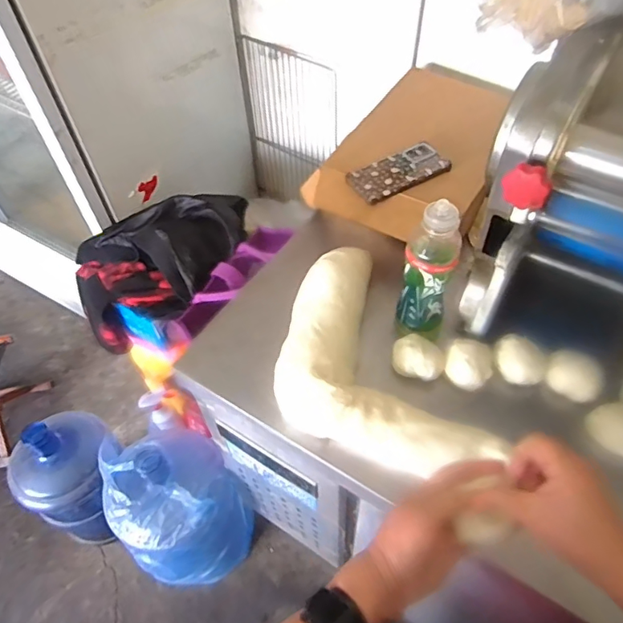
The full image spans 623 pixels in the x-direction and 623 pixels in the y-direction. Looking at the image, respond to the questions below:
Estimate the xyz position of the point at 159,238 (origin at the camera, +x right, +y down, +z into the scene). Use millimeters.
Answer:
(-320, -152, 1095)

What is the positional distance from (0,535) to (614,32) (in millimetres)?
1711

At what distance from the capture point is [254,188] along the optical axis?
1.62 metres

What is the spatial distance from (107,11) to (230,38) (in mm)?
369

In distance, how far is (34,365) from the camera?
1.80m

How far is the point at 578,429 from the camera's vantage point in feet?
2.38

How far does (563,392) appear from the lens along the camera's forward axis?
704 mm

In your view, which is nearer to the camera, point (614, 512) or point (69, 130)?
point (614, 512)

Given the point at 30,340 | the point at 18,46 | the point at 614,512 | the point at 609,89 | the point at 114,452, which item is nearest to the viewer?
the point at 614,512

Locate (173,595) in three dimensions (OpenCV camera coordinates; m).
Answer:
(-0.351, 0.722, 1.282)

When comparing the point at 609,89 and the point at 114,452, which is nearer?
the point at 609,89

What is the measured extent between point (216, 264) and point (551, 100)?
759 mm

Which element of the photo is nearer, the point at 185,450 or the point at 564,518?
the point at 564,518

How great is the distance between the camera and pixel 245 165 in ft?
5.08

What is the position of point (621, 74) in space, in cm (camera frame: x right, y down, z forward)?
(33.4, -25.4, 56.3)

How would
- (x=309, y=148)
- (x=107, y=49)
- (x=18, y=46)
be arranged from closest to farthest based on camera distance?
(x=18, y=46) < (x=107, y=49) < (x=309, y=148)

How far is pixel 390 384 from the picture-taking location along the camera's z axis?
737 mm

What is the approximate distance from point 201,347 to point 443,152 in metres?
0.53

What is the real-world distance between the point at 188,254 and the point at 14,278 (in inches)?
46.70

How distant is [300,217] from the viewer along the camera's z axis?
1.33 meters

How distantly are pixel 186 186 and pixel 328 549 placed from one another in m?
0.94

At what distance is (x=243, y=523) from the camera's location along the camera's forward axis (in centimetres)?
127.4

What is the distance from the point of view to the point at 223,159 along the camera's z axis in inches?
56.78
